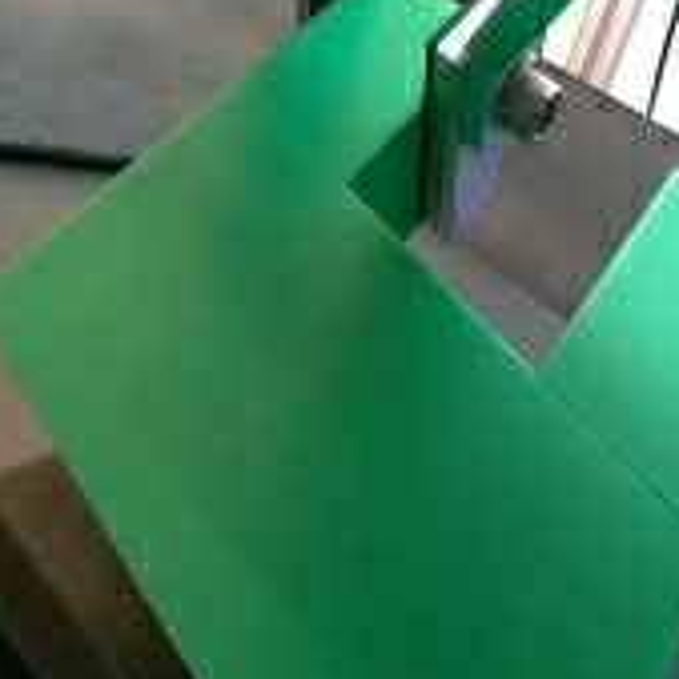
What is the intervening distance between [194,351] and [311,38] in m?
0.057

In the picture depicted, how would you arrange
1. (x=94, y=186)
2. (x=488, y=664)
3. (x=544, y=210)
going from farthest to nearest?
(x=544, y=210)
(x=94, y=186)
(x=488, y=664)

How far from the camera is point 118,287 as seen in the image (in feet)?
0.341

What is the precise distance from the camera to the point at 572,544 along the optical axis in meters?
0.086

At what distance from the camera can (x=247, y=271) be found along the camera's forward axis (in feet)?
0.342

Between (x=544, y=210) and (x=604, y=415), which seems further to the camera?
(x=544, y=210)

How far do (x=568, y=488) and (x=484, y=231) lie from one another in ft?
1.598

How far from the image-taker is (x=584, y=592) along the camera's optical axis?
84 millimetres

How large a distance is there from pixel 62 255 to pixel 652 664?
0.100 metres

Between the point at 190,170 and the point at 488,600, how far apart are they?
7.3cm

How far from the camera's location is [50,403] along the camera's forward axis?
0.097m

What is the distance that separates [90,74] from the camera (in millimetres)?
310

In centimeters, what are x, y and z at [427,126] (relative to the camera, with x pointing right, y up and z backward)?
(1.7, 3.1, -11.8)

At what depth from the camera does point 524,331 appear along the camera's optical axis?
451 millimetres

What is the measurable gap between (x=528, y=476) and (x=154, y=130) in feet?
0.982

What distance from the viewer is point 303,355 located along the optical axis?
9.8 centimetres

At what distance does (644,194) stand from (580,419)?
0.476 meters

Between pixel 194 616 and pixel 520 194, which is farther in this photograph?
pixel 520 194

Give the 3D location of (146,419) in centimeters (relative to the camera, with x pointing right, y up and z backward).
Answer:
(-2.9, -0.9, -9.5)

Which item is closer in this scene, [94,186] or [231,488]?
[231,488]

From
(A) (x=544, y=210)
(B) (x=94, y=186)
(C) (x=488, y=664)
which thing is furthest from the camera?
(A) (x=544, y=210)

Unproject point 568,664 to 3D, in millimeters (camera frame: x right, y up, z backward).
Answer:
(29, -31, -81)

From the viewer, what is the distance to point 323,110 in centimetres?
11.8
